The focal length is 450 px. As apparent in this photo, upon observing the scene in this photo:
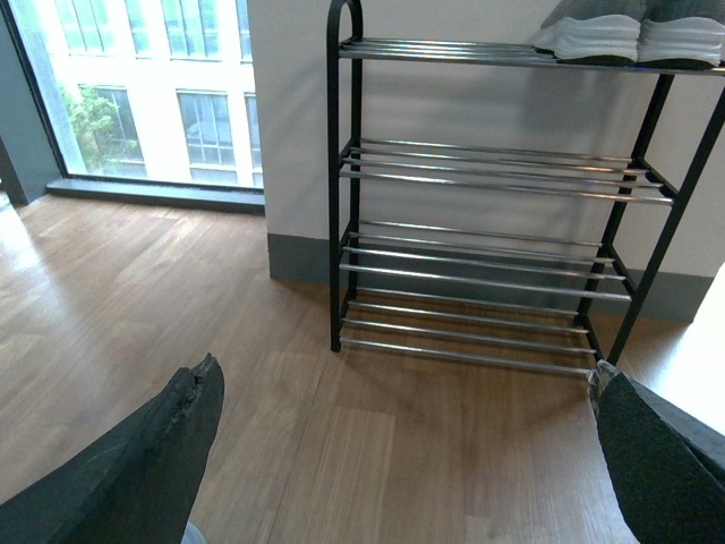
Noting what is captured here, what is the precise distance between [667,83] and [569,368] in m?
0.489

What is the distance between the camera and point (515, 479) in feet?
2.128

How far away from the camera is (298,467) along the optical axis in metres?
0.663

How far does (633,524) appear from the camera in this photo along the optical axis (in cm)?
8.5

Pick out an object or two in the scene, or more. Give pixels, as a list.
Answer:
- whole rack [346,181]

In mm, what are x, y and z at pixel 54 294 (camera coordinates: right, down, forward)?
(-710, 36, 1036)

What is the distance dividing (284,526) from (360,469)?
0.425ft

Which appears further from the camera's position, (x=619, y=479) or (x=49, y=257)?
(x=49, y=257)

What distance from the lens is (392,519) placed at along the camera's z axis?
600 millimetres

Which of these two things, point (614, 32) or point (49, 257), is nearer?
point (614, 32)

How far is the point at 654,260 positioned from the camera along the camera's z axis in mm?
638

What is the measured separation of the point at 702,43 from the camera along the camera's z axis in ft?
1.543

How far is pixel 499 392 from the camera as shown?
0.782 m

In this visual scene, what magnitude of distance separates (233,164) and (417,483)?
3.852ft

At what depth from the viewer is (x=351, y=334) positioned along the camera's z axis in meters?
0.901

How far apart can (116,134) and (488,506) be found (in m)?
1.528

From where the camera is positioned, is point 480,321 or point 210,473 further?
point 480,321

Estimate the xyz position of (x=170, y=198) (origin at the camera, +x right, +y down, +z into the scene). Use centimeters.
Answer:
(-60.9, -25.3, 143.2)
